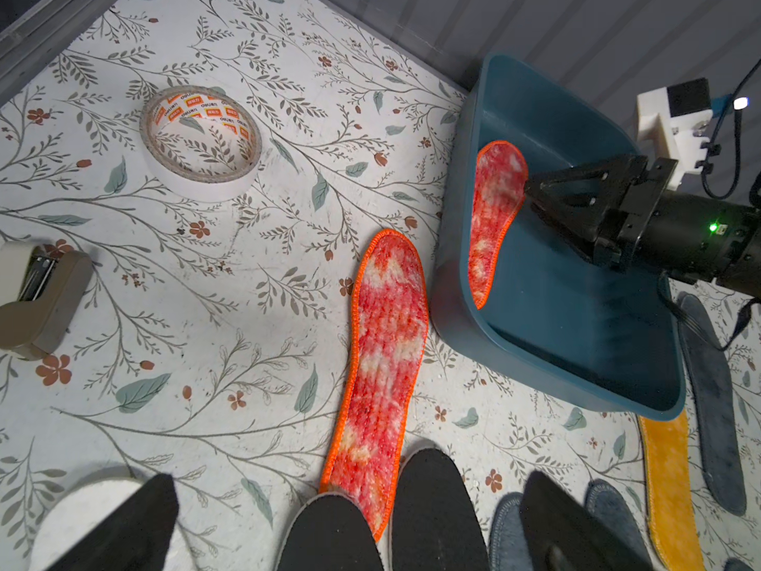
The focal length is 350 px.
(1) Which arrow key, left or right, moves a cursor on this image from the orange insole at pixel (x=387, y=297) toward the tape roll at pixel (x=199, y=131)?
Solution: left
(2) Assuming the lens faces north, is the red-orange insole at pixel (x=502, y=170) west or east of the tape roll?
Solution: east
(3) To put the red-orange insole at pixel (x=502, y=170) dead centre, is aiming the camera a bit more to the left the correct fix?
Solution: no
